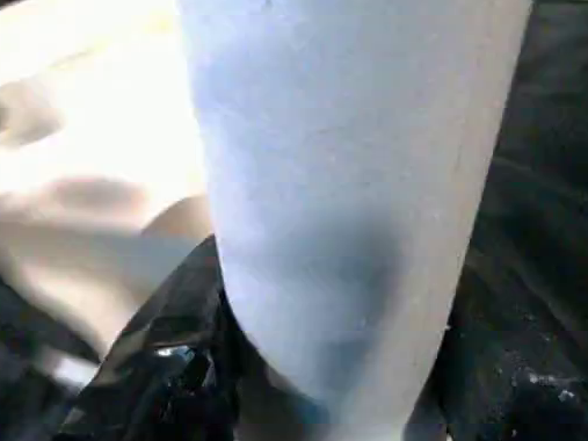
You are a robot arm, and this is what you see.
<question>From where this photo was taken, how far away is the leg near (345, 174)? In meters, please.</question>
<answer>0.057 meters.</answer>
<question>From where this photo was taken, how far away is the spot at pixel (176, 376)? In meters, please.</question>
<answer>0.066 meters.</answer>
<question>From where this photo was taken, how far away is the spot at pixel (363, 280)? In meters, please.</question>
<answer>0.066 meters.</answer>
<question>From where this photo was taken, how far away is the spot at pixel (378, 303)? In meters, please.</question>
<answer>0.068 meters.</answer>
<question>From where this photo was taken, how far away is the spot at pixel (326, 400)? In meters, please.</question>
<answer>0.080 meters.</answer>
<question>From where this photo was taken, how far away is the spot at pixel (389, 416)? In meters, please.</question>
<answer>0.083 meters.</answer>
